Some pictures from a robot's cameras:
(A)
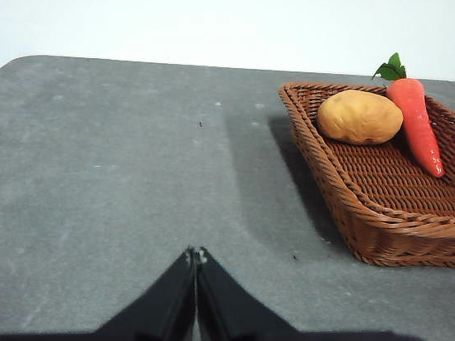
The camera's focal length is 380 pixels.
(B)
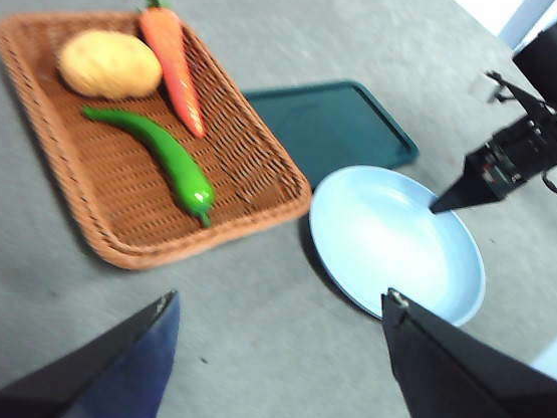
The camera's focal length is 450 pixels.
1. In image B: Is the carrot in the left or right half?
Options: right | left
left
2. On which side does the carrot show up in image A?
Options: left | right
right
